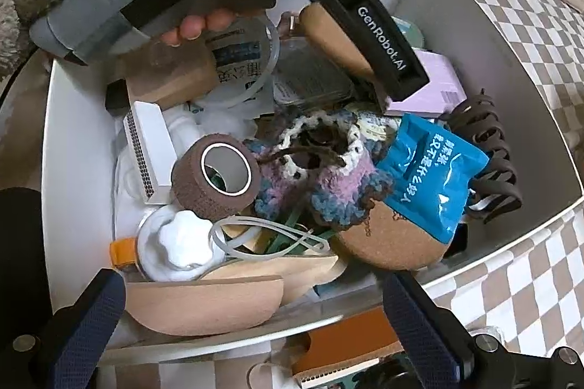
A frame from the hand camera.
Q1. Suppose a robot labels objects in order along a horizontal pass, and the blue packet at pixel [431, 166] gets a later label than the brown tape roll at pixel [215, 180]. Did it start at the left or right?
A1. Left

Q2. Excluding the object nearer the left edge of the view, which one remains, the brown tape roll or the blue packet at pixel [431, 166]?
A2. The blue packet

